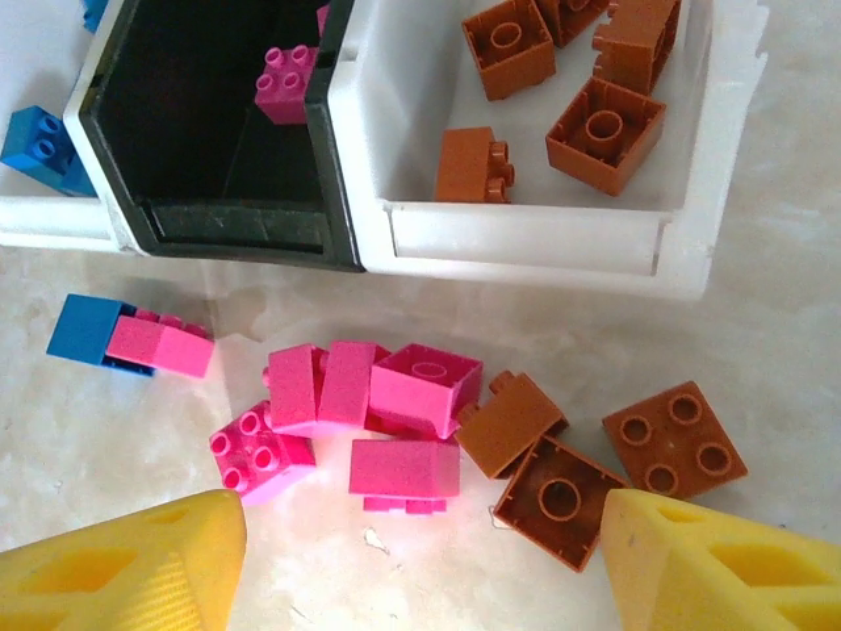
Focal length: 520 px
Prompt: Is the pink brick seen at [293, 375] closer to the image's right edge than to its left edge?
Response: no

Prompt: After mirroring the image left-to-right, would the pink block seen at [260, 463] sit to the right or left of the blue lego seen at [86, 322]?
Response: left

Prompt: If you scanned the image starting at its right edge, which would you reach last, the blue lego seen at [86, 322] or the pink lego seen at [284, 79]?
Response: the blue lego

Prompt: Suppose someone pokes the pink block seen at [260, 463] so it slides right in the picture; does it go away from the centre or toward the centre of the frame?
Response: toward the centre

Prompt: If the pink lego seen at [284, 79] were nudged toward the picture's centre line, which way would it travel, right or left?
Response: right

